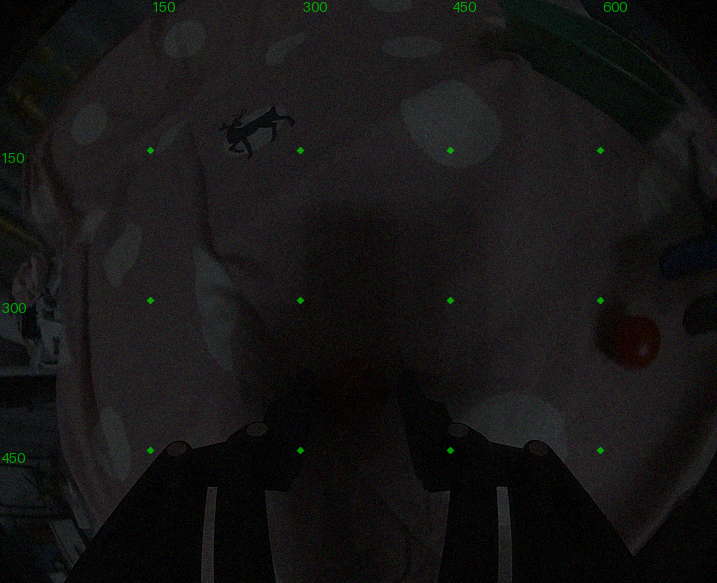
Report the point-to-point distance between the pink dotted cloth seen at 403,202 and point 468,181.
Roughly 4.0 cm in a straight line.

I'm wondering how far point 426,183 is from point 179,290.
They're about 18.4 cm apart.

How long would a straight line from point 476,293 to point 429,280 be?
About 2.5 cm.

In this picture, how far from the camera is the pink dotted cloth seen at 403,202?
It's about 14.1 cm away.

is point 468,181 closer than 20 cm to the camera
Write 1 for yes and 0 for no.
1

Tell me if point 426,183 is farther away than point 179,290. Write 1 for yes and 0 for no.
0

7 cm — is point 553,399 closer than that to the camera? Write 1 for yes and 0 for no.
0

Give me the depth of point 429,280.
I'd say 13.3 cm.

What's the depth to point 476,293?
Roughly 12.6 cm from the viewpoint.

